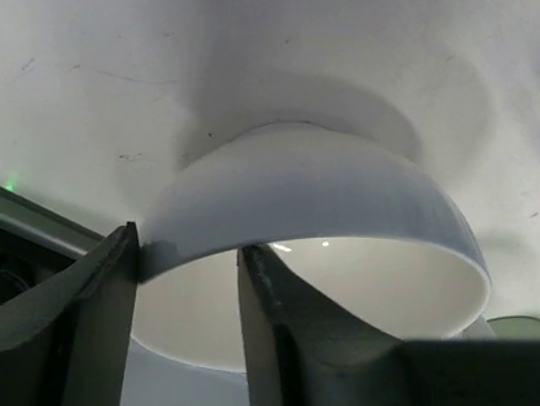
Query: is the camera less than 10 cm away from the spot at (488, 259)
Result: no
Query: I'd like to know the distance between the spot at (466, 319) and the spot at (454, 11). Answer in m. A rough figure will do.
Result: 0.10 m
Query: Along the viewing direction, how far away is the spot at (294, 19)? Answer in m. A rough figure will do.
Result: 0.15 m
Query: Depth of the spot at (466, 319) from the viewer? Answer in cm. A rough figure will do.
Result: 19 cm
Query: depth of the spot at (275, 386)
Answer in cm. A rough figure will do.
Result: 7 cm
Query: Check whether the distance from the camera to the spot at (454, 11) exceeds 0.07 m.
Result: yes
